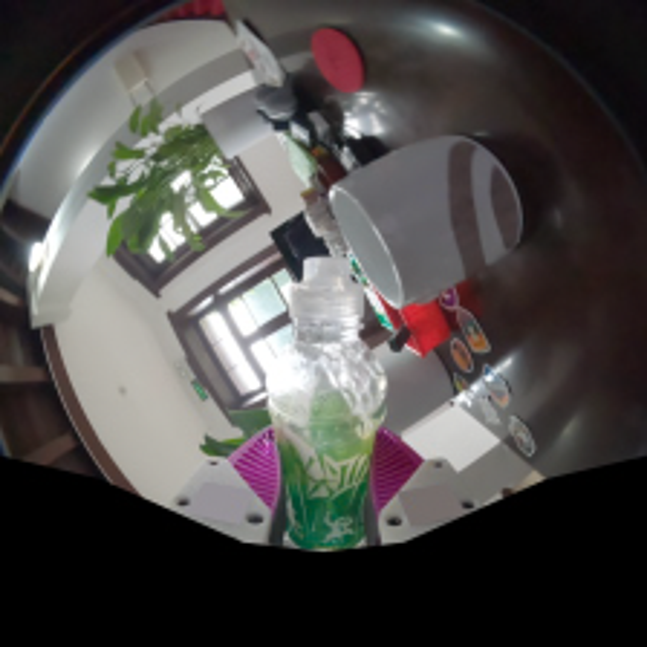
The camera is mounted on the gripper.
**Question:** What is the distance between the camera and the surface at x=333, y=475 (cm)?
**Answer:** Close to 9.5 cm.

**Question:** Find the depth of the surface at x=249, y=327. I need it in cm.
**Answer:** The camera is 364.9 cm from the surface at x=249, y=327.

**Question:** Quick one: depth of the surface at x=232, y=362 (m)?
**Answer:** The surface at x=232, y=362 sits about 3.694 m away.

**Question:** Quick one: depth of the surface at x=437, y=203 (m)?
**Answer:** Roughly 0.099 m.

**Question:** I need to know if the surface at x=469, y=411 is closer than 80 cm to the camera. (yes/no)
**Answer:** yes

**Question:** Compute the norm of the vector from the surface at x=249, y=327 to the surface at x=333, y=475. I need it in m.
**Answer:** The distance is about 3.728 m.

